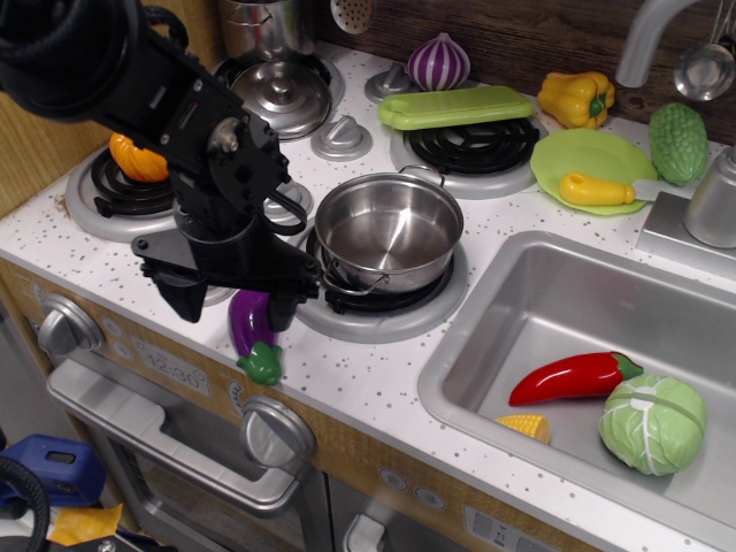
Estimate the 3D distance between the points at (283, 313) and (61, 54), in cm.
22.4
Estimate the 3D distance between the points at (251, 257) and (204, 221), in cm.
4.9
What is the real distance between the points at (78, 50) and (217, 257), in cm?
16.9
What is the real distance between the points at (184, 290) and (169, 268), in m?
0.016
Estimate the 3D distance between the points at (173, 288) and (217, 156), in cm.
13.4
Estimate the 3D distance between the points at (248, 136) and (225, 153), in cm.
1.4
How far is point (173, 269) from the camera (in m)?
0.386
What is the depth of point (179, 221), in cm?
33.2
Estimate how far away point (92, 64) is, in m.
0.197
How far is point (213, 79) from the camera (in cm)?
25.5
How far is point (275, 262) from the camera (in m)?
0.375
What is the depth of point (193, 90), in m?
0.248
